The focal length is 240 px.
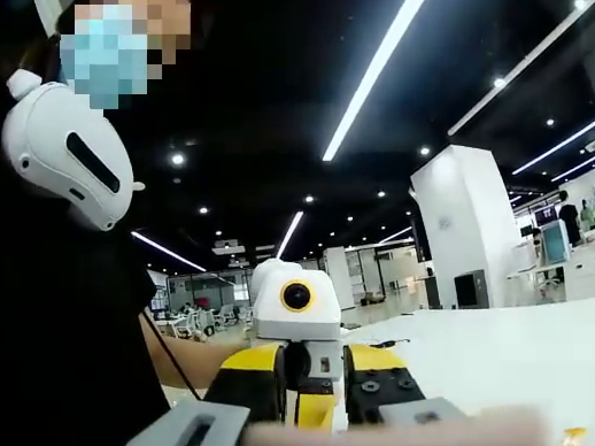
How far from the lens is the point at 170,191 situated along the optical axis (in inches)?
136.47

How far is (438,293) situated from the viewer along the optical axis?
3.038 m

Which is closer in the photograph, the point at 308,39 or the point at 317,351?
the point at 317,351

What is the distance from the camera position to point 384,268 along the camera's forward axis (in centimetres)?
575.2

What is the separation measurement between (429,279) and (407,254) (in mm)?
2216

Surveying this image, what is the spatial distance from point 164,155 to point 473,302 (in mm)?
4166

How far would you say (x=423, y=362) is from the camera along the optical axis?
685mm

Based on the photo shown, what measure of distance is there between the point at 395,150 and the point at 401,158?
0.243 metres

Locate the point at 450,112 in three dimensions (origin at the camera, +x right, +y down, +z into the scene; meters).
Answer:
(1.829, -1.397, 2.299)

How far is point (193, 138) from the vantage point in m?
2.564

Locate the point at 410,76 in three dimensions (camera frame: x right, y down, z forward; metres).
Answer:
(1.076, -1.471, 1.881)

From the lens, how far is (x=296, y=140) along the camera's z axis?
2.866 meters

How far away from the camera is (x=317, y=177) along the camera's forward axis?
3673 millimetres

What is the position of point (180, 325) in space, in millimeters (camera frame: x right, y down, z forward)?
(-2854, 2413, 4982)

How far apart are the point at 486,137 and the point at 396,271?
387.6cm

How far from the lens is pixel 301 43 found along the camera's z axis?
1.634 m

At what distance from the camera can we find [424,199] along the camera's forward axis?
10.715 feet

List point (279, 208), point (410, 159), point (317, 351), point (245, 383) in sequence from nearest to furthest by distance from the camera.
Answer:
1. point (245, 383)
2. point (317, 351)
3. point (410, 159)
4. point (279, 208)

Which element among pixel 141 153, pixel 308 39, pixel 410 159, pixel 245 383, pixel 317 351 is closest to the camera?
pixel 245 383

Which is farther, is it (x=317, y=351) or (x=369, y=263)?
(x=369, y=263)

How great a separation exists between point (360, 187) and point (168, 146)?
9.897 ft

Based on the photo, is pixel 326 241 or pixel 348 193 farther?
pixel 326 241

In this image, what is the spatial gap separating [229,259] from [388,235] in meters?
4.197
